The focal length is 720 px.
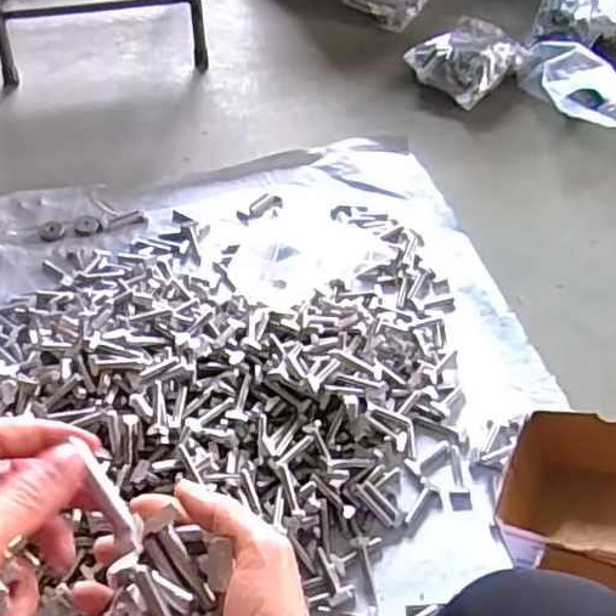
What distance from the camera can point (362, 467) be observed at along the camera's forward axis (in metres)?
0.73

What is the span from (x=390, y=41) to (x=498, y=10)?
249 mm

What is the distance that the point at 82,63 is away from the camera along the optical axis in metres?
1.18

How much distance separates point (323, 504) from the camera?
2.273ft

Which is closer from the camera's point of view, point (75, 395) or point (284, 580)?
point (284, 580)

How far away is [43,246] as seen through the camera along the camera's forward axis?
92.5 cm

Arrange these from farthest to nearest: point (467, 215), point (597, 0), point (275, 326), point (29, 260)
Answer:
point (597, 0) → point (467, 215) → point (29, 260) → point (275, 326)

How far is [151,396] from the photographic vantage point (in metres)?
0.71

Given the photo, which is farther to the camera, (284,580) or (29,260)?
(29,260)

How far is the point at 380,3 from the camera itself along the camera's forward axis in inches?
51.63

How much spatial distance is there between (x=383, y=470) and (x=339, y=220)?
0.36 metres

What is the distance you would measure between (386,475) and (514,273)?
36.2 cm

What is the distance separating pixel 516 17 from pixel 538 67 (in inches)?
8.95

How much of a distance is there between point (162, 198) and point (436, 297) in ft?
1.29

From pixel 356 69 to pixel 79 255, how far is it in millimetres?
587

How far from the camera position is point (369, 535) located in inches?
27.63

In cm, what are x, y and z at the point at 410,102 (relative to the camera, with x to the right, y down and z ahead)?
(16.4, -33.0, 117.2)

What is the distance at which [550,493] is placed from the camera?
2.378 ft

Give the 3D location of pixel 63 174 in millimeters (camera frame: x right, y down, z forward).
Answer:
(-350, -192, 1028)

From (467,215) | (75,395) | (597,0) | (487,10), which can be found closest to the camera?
(75,395)

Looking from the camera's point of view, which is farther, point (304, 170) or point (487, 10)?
point (487, 10)

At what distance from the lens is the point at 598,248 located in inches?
38.17

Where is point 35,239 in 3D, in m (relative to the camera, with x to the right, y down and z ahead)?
(-0.355, -0.089, 0.931)
